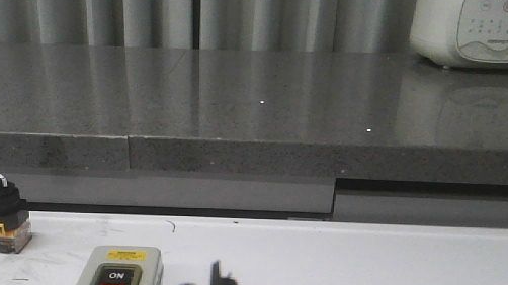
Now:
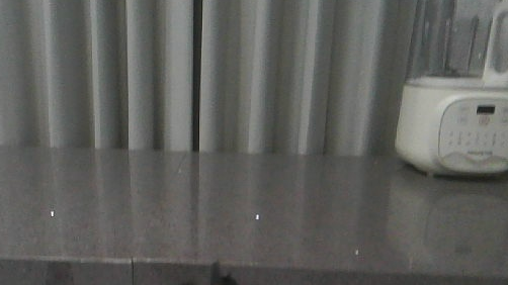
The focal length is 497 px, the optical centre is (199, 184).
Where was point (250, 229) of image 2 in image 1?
[254, 112]
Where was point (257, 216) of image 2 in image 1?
[262, 102]
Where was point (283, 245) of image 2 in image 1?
[290, 124]
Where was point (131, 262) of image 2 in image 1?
[127, 138]
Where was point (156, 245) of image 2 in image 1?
[154, 123]
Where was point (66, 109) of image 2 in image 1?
[57, 2]
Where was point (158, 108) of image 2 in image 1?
[156, 2]
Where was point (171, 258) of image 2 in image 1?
[170, 134]
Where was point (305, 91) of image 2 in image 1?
out of view
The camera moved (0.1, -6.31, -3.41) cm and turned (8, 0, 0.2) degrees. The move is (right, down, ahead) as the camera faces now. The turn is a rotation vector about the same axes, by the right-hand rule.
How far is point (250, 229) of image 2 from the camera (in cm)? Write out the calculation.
In image 1: (254, 112)
Lens distortion: small
Without the rotation = (254, 112) rotated by (-8, 0, -0.2) degrees = (253, 182)
Shift in y = 182 − 229 = -47 px
Pixels from centre = 182 − 184 = -2 px
Depth = (focal length × move down − pixels from centre × move ahead) / shift = (497 × (-6.31) − (-2) × (-3.41)) / (-47) = (-3136.07 − 6.82) / (-47) = -3142.89 / (-47) = 66.9 cm
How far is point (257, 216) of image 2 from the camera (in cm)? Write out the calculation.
In image 1: (262, 102)
Lens distortion: small
Without the rotation = (262, 102) rotated by (-8, 0, -0.2) degrees = (261, 172)
Shift in y = 172 − 216 = -44 px
Pixels from centre = 172 − 184 = -12 px
Depth = (focal length × move down − pixels from centre × move ahead) / shift = (497 × (-6.31) − (-12) × (-3.41)) / (-44) = (-3136.07 − 40.92) / (-44) = -3176.99 / (-44) = 72.2 cm
